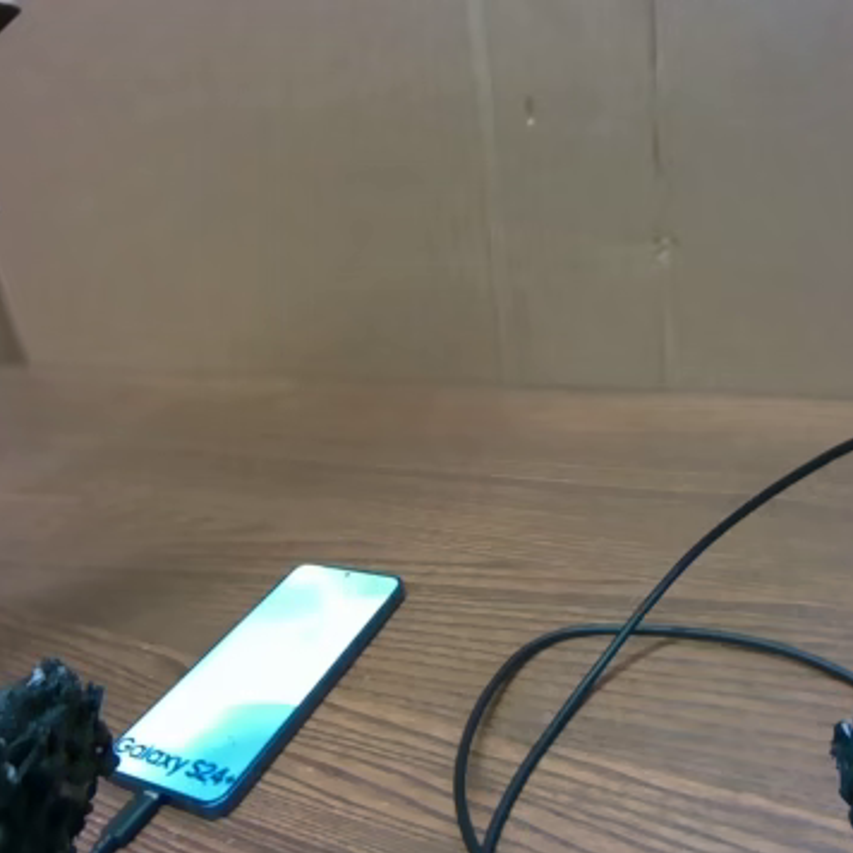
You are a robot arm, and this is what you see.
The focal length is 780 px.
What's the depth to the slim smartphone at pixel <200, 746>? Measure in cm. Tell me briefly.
That's 34.2 cm.
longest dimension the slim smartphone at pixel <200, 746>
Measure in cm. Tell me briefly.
Probably 15.4 cm.
